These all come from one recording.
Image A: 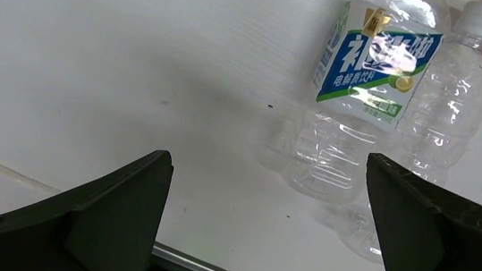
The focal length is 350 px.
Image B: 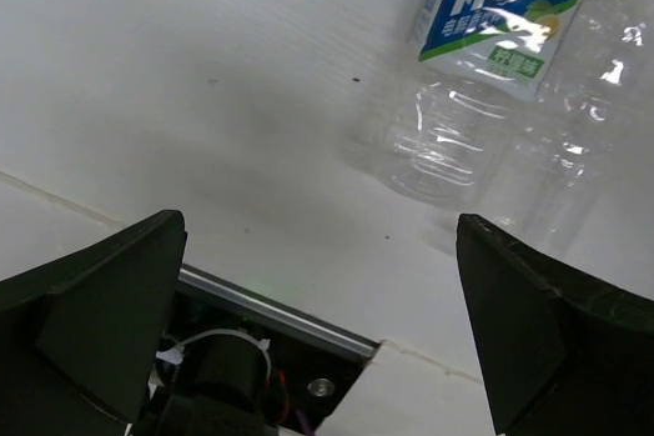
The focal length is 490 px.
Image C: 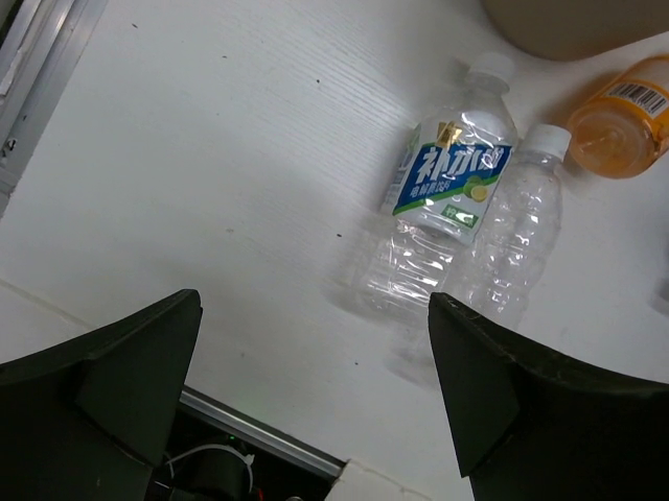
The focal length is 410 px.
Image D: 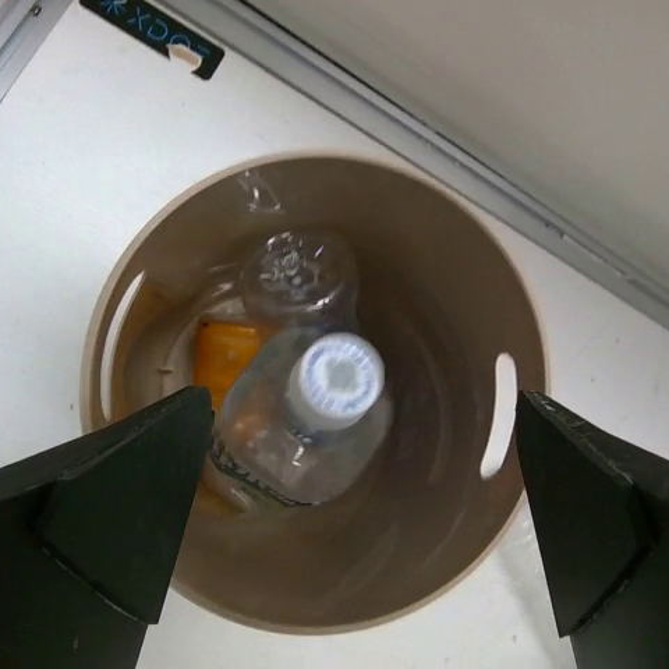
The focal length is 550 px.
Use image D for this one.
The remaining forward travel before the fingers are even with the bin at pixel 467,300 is 12cm.
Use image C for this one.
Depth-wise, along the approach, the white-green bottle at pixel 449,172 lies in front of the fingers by 13cm.
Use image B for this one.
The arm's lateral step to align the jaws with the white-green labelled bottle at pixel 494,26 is 8cm to the right.
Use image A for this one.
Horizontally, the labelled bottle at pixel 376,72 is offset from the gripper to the right.
